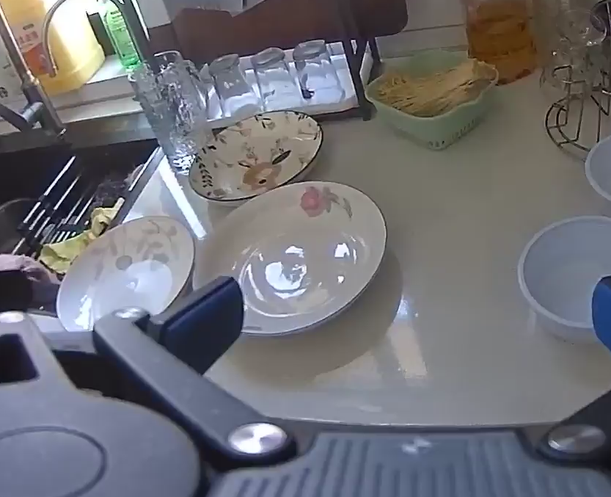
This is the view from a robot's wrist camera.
When the point at (96, 92) and the point at (125, 373) are compared by camera distance, the farther is the point at (96, 92).
In camera coordinates, the point at (454, 283) has a depth of 480 millimeters.
Seen from the camera, the point at (229, 264) lies at a depth of 568 millimeters.
The point at (339, 118) has a depth from the camera of 725 millimeters.
In this image, the depth of the point at (575, 262) is roughly 423 millimeters.
